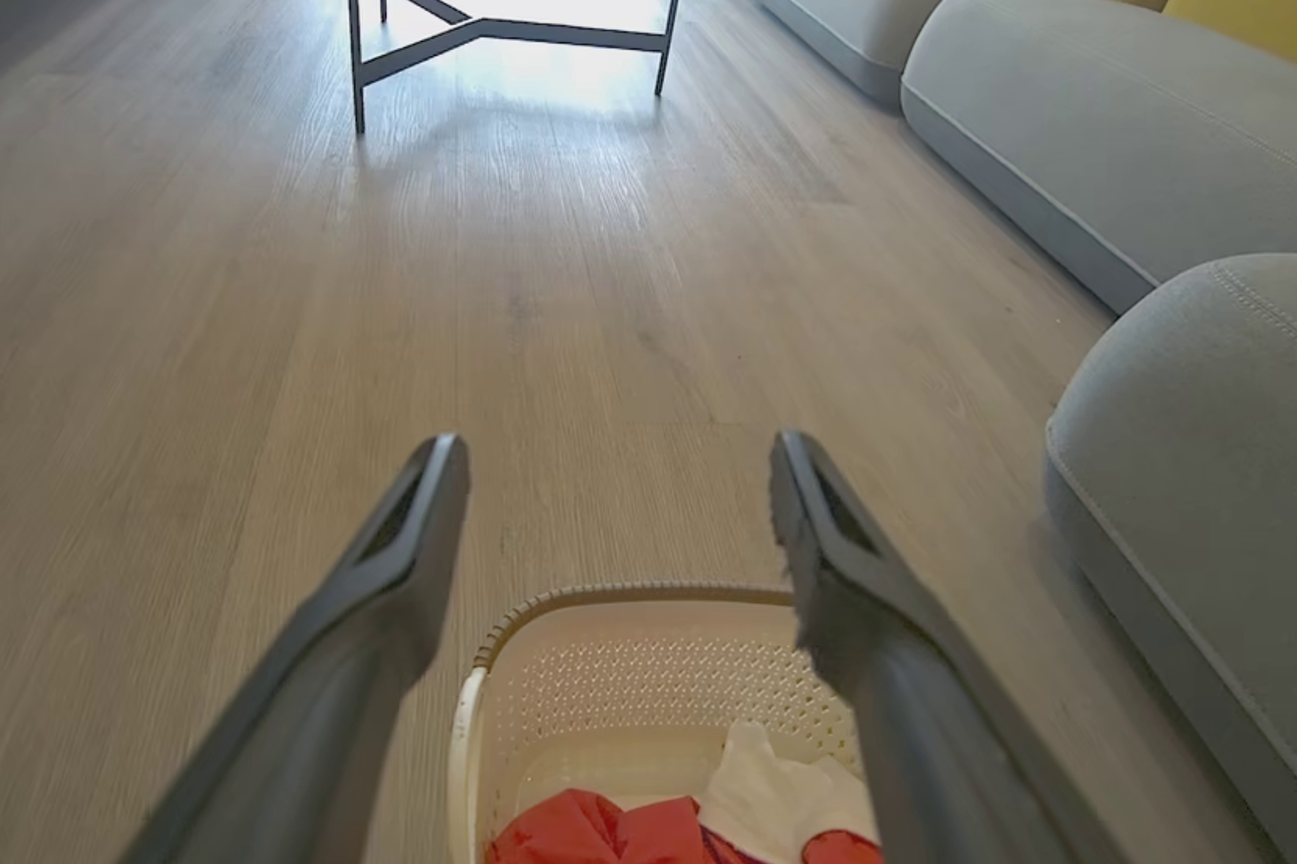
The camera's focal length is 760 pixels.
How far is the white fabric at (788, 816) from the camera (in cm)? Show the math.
Physical span ≈ 7.5 cm
Edges: (767, 863), (814, 762)
Span in the image = √((814 - 767)² + (863 - 762)²) = 111 px
Depth = focal length × physical span / span in the image = 760 × 7.5 / 111 = 51.4 cm
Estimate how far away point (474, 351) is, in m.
0.916
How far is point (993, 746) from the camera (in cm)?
6.3
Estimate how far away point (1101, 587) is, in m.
0.690
